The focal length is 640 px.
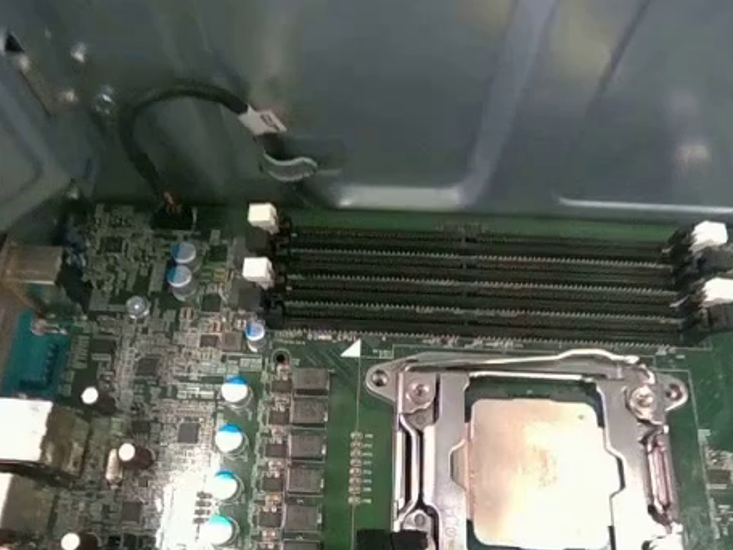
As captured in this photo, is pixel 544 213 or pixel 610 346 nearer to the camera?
pixel 610 346

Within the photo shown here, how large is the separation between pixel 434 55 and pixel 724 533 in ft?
0.528

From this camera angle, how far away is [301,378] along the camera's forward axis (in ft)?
0.642

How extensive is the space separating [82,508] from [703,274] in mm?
206

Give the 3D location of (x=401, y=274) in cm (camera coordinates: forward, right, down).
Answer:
(21.7, 1.2, 0.0)

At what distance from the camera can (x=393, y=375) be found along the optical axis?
202 millimetres

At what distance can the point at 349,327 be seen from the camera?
0.209 meters

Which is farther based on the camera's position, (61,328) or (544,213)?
(544,213)

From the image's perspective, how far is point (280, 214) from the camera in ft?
0.709

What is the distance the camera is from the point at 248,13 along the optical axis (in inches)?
6.33

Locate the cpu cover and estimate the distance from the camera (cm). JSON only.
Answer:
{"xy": [429, 470], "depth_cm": 18.6}

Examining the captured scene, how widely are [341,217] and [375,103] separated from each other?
0.167ft

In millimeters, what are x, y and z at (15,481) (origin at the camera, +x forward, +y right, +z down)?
(162, -93, 55)

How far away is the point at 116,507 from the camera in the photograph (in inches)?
7.24

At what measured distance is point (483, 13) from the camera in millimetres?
158

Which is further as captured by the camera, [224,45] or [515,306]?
[515,306]

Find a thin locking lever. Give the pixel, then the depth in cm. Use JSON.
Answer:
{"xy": [515, 357], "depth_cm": 20.4}

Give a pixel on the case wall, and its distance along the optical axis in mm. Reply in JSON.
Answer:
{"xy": [402, 66], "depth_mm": 175}

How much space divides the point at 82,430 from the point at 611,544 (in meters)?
0.159

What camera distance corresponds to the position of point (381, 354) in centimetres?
20.7
